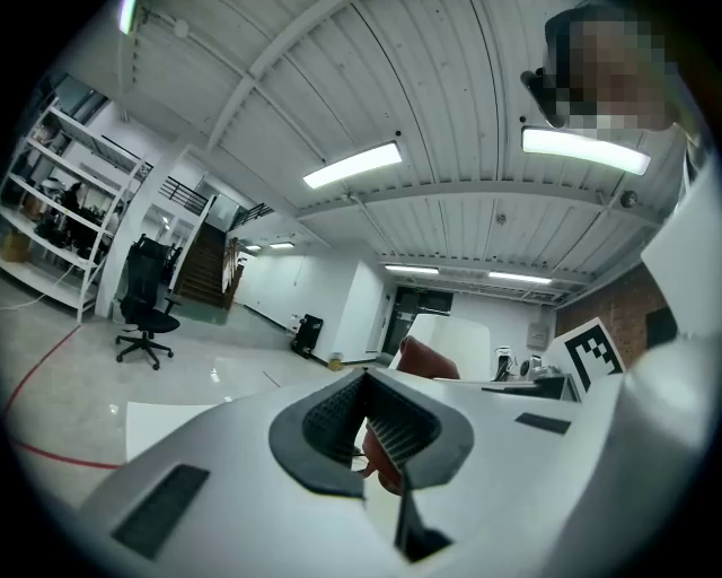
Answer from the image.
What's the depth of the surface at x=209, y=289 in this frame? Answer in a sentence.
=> From where the picture was taken, the surface at x=209, y=289 is about 373.1 centimetres away.
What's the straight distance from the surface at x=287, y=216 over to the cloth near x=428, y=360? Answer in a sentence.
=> The distance separating the surface at x=287, y=216 and the cloth near x=428, y=360 is roughly 369.6 centimetres.
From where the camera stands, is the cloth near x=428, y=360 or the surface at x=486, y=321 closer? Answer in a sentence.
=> Between the cloth near x=428, y=360 and the surface at x=486, y=321, the one more in the foreground is the cloth near x=428, y=360.
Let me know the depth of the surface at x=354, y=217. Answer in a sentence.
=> In camera coordinates, the surface at x=354, y=217 has a depth of 307.9 centimetres.
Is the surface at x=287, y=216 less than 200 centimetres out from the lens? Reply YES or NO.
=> NO.
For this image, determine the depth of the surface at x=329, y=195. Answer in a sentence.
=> From where the picture was taken, the surface at x=329, y=195 is about 264.5 centimetres away.
